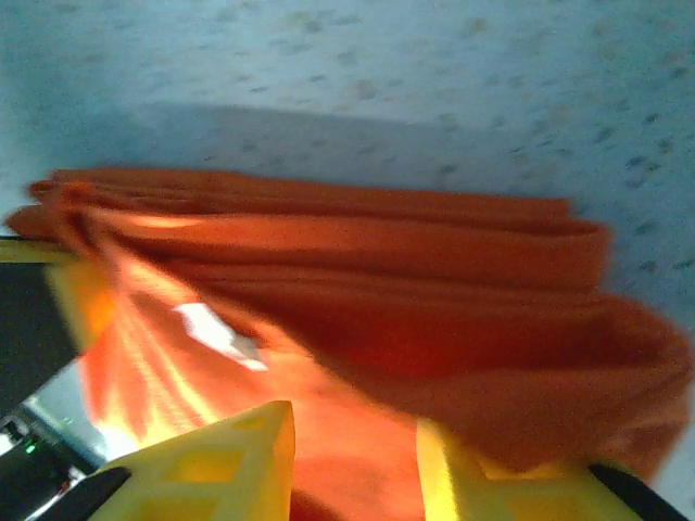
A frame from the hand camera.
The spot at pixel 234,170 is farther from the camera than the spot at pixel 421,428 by five centimetres.
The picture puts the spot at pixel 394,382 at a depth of ten centimetres.
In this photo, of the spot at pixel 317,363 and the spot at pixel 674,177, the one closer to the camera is the spot at pixel 674,177.
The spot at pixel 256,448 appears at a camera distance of seven centimetres.
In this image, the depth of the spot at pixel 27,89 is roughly nineteen centimetres.
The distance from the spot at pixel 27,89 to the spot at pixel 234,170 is thirteen centimetres.
